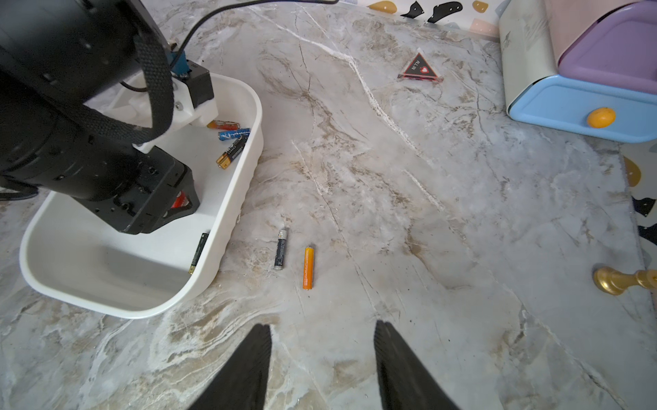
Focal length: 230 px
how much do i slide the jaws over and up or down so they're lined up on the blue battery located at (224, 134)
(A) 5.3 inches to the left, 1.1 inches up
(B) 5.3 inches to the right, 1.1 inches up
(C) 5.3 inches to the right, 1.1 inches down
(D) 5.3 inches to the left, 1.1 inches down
(A) 5.3 inches to the left, 1.1 inches up
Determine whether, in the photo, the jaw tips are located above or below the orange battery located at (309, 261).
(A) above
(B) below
(B) below
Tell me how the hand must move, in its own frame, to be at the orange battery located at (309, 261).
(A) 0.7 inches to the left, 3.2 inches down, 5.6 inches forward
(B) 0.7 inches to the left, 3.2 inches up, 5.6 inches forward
(A) 0.7 inches to the left, 3.2 inches down, 5.6 inches forward
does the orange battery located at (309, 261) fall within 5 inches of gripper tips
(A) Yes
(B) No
(B) No
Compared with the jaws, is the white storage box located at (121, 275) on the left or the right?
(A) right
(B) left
(B) left
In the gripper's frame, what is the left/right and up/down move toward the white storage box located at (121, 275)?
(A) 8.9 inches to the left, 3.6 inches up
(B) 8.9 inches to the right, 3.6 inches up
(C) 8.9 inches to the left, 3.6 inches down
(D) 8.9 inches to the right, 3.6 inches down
(C) 8.9 inches to the left, 3.6 inches down
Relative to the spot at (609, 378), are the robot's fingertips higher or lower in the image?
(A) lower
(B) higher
(B) higher
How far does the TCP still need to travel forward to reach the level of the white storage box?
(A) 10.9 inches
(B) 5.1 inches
(B) 5.1 inches
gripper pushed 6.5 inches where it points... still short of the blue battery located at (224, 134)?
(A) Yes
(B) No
(A) Yes
